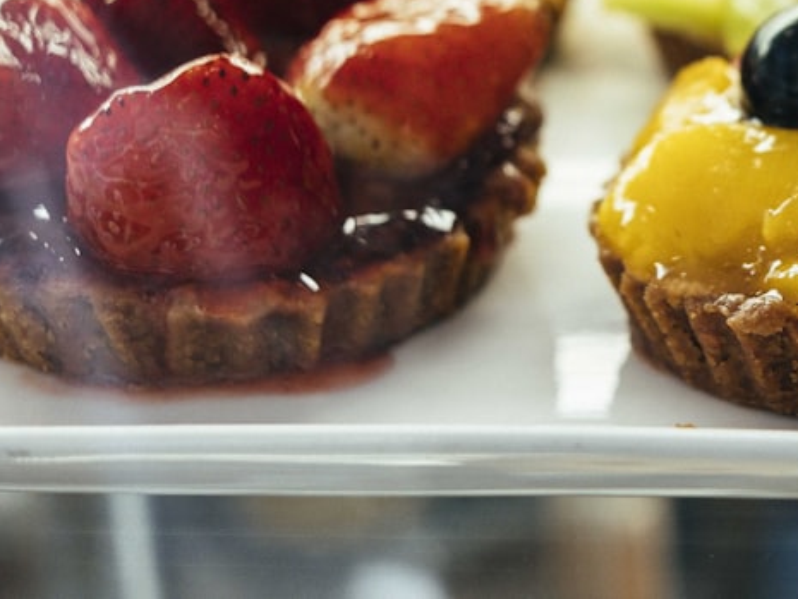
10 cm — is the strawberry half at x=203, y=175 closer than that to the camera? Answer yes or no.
no

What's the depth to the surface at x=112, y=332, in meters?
about 0.350 m

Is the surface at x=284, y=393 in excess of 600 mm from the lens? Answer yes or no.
no

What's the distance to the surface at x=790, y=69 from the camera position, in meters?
about 0.349 m

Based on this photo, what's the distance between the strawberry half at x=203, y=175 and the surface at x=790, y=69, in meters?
about 0.073 m

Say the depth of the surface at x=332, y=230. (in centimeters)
about 36.0 cm

